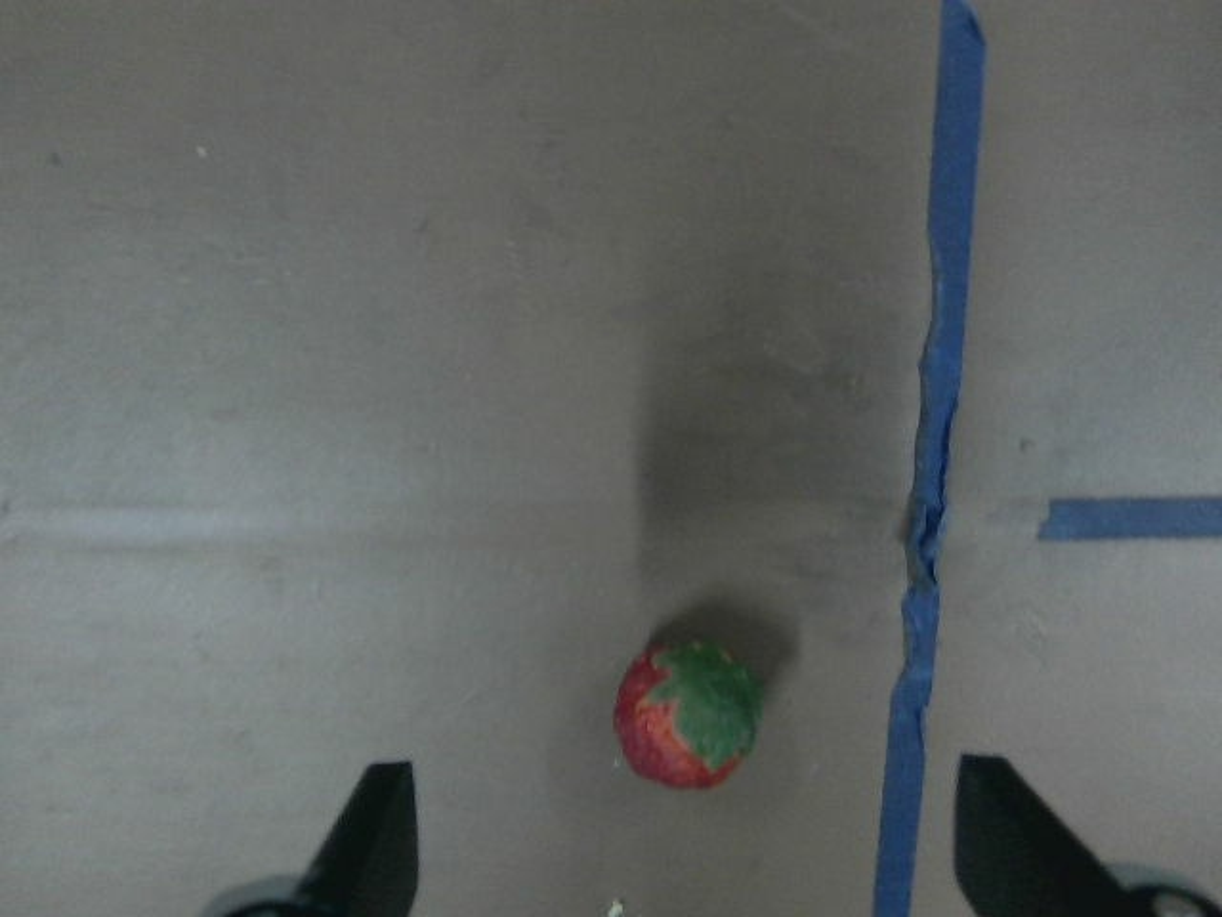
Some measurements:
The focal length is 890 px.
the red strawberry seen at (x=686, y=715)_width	30 mm
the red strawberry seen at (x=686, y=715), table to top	30 mm
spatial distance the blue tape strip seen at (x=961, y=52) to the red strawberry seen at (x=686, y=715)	149 mm
